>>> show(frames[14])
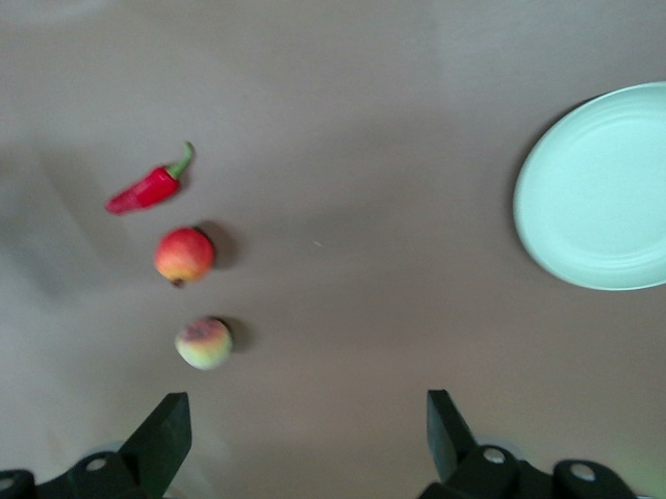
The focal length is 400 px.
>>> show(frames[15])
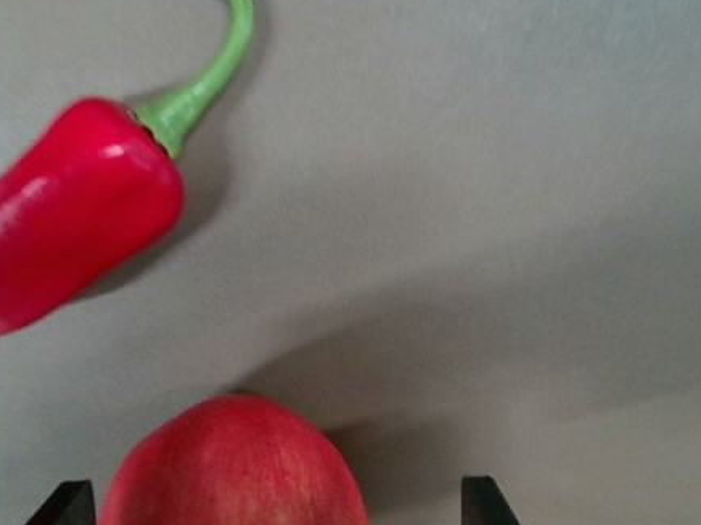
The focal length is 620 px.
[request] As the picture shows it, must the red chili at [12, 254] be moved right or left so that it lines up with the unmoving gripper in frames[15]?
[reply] Right.
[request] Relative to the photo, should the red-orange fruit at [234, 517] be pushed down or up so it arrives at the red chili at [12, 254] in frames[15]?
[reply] Up.
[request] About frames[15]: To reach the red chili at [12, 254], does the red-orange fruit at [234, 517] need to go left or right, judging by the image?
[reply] Left.
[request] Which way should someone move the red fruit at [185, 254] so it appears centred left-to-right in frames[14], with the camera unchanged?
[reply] Right.
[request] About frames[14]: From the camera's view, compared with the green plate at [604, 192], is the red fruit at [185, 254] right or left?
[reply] Left.
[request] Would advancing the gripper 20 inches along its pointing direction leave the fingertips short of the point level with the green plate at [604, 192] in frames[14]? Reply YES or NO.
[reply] NO.
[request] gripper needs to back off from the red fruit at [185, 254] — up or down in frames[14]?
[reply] Down.
